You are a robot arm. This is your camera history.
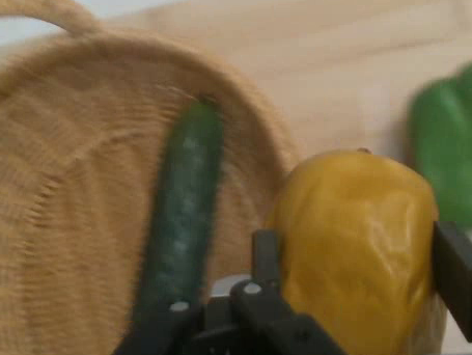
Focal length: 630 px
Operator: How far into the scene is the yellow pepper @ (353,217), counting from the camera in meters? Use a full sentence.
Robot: Relative to the camera, the yellow pepper @ (353,217) sits at a depth of 0.170 m.
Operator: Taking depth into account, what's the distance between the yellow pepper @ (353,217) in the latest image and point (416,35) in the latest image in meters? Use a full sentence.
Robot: The vector from the yellow pepper @ (353,217) in the latest image to point (416,35) in the latest image has a length of 0.234 m.
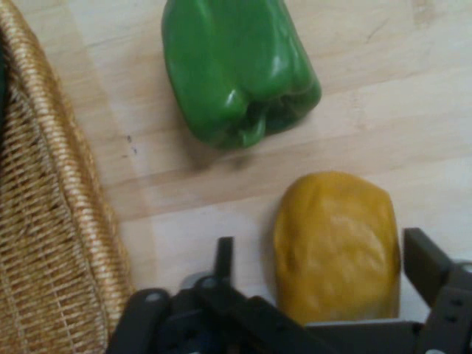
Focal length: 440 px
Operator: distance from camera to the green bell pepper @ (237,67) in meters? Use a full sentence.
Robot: The image puts the green bell pepper @ (237,67) at a depth of 0.200 m.
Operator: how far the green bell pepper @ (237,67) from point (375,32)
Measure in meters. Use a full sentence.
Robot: The distance of the green bell pepper @ (237,67) from point (375,32) is about 0.098 m.
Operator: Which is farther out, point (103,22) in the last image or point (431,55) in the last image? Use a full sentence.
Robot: Given point (103,22) in the last image and point (431,55) in the last image, the farther one from the lens is point (103,22) in the last image.
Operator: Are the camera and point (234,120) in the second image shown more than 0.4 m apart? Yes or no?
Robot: no
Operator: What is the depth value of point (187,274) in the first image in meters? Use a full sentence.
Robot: The camera is separated from point (187,274) in the first image by 0.344 m.
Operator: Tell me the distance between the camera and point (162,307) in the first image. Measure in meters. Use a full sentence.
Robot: The distance between the lens and point (162,307) in the first image is 0.135 m.
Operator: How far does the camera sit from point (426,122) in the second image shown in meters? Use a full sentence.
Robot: From where the picture was taken, point (426,122) in the second image shown is about 0.242 m away.
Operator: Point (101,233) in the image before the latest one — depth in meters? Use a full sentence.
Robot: Point (101,233) in the image before the latest one sits 0.406 m from the camera.
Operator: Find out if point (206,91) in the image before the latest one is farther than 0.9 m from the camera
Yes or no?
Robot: no
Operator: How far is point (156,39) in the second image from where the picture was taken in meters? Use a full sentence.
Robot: Point (156,39) in the second image appears at a camera distance of 0.275 m.
